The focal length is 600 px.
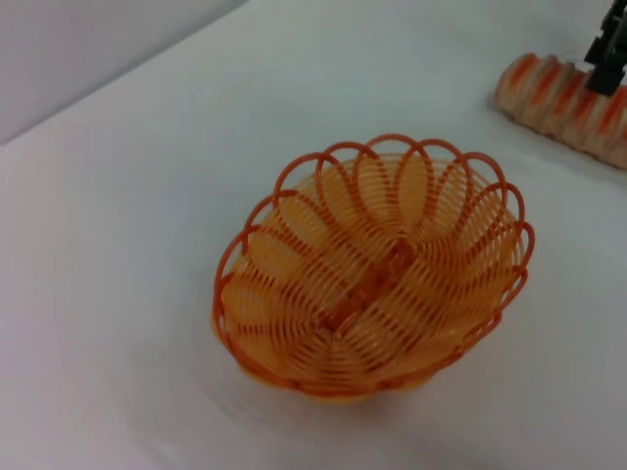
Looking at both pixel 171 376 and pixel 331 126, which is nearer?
pixel 171 376

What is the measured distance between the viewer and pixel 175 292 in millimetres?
335

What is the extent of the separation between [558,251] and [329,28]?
0.281m

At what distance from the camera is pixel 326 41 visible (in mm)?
507

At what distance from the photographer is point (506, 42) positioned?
20.07 inches

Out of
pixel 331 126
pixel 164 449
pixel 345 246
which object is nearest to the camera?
pixel 164 449

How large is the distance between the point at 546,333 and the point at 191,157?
0.248 metres

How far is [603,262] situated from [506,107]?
0.458 ft

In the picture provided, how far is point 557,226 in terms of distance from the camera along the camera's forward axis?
372 mm

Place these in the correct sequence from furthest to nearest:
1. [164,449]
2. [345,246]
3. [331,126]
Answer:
[331,126], [345,246], [164,449]

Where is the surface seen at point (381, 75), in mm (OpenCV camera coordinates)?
(59, -129, 476)

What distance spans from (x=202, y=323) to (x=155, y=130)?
16.9 cm

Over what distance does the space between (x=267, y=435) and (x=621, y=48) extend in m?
0.293

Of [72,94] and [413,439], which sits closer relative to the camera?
[413,439]

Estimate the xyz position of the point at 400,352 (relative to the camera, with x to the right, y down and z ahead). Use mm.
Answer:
(47, 59, 304)

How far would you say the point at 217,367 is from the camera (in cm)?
30.5

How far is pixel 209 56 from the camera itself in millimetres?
490

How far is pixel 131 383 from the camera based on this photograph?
29.9 centimetres

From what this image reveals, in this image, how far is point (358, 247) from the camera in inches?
13.43

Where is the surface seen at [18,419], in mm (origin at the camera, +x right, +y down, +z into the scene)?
(-137, 87, 286)

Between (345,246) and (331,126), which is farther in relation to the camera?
(331,126)

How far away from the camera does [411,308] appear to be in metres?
0.323

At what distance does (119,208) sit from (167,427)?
5.98 inches
